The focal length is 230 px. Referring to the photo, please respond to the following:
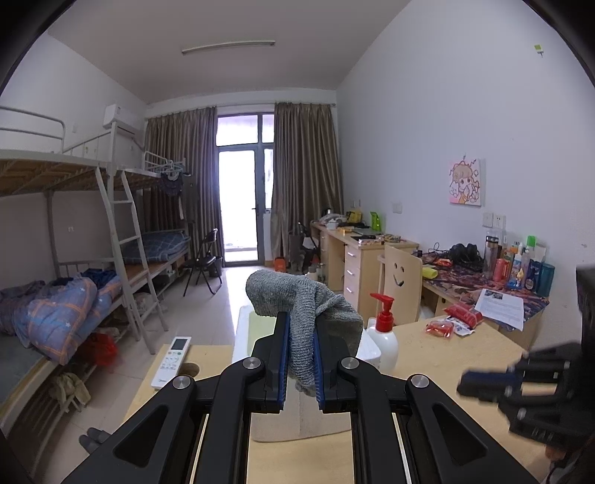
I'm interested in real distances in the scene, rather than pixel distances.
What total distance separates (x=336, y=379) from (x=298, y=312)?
1.67 inches

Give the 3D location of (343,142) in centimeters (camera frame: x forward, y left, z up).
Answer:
(323.1, -70.5, 183.6)

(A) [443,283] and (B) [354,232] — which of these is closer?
(A) [443,283]

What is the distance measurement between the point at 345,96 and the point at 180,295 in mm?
3717

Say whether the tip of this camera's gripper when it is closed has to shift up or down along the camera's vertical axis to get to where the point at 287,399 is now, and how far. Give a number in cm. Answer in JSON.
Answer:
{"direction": "down", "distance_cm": 13.3}

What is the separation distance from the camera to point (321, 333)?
99mm

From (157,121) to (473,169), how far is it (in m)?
4.354

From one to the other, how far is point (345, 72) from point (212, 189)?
2804 mm

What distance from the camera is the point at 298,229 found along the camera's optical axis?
11.219 feet

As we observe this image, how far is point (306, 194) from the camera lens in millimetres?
3510

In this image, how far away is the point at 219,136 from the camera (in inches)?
128.98

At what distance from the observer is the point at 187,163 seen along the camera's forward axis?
311.5 cm

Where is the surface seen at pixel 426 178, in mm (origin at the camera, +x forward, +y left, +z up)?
(1552, -1024, 643)

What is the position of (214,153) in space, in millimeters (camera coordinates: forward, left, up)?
(3224, 1352, 1692)

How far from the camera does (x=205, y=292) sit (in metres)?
2.679

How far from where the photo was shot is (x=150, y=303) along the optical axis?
1802 millimetres

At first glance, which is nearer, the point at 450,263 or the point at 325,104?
the point at 450,263

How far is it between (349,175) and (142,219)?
11.254ft

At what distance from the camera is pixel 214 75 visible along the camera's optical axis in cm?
241.6

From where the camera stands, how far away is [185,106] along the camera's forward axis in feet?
9.498

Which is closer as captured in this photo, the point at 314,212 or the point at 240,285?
the point at 240,285

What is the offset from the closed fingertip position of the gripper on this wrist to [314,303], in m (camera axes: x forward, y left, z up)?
(-0.017, -0.008, 0.012)

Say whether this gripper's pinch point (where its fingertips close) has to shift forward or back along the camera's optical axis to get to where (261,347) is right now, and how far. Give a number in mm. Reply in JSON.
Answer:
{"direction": "back", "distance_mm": 35}

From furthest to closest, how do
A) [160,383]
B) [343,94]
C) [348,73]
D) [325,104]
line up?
[325,104] > [343,94] > [348,73] > [160,383]

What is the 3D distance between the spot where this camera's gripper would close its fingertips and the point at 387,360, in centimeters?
25.3

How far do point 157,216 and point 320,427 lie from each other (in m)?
3.926

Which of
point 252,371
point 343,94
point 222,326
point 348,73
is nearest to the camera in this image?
point 252,371
